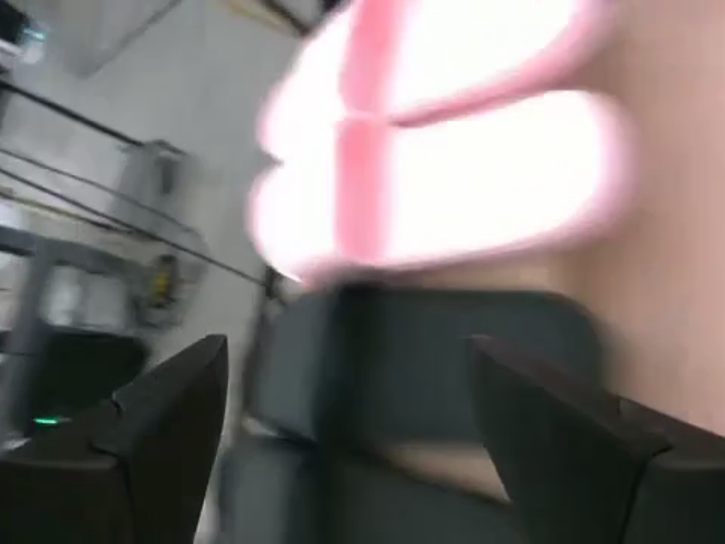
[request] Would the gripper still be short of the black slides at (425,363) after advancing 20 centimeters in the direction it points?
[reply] nope
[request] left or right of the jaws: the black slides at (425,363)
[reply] right
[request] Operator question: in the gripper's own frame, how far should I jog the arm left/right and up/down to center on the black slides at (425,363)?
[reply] right 4.8 centimeters, down 6.7 centimeters
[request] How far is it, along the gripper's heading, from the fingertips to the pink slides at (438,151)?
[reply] approximately 17.5 centimeters
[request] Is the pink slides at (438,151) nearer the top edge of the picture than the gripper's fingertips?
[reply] yep
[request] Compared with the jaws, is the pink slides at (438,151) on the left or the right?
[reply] right
